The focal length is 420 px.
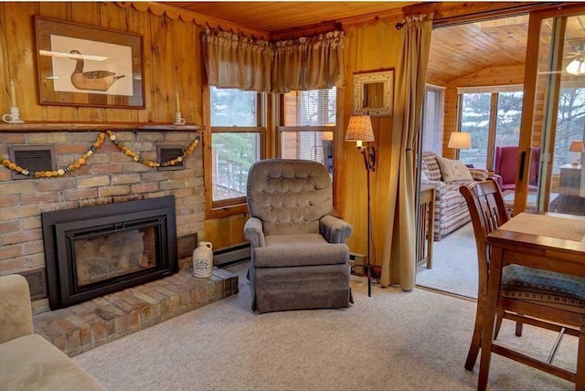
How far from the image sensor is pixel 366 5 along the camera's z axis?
3.26m

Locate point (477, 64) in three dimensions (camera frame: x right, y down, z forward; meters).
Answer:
(2.81, -1.99, 6.36)

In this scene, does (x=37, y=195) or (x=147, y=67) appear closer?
(x=37, y=195)

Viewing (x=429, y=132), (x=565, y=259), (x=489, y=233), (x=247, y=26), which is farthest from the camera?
(x=429, y=132)

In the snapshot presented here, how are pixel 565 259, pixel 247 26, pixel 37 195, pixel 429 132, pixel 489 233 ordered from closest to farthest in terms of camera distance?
pixel 565 259 < pixel 489 233 < pixel 37 195 < pixel 247 26 < pixel 429 132

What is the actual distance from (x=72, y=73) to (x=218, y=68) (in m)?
1.21

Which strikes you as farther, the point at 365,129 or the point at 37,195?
the point at 365,129

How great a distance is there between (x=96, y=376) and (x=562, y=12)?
3589 mm

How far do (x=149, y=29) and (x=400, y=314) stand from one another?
2869mm

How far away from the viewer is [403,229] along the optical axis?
3461mm

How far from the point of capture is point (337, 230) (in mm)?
3176

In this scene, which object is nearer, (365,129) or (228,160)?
(365,129)

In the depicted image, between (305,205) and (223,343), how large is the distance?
1.40 m

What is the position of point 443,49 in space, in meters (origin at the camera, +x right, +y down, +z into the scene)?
(1.88, -1.81, 5.21)

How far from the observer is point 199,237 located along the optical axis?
3725mm

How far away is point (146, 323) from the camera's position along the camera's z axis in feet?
9.21

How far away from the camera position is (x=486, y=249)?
7.16 ft

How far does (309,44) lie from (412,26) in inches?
39.4

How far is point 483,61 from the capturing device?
621cm

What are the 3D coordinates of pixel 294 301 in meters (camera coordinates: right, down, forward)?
(0.02, 0.77, 3.02)

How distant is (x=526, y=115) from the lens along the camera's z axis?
2934mm

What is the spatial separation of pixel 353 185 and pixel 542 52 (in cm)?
175

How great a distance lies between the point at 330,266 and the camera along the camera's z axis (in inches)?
119
